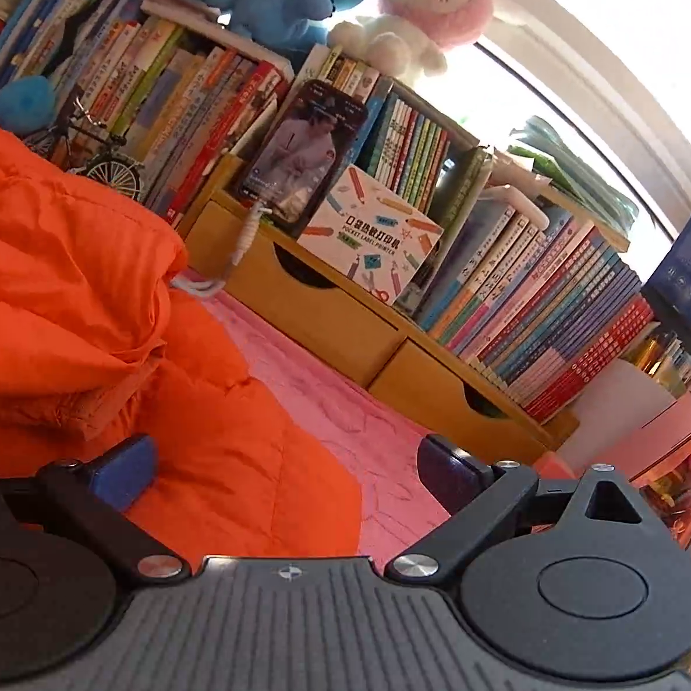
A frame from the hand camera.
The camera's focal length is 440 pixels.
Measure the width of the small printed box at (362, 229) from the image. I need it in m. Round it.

approx. 0.11 meters

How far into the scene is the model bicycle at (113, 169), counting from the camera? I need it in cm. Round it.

approx. 42 centimeters

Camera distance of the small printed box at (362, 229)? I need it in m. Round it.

approx. 0.40 meters

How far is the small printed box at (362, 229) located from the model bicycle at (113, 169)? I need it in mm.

approx. 274 millimeters

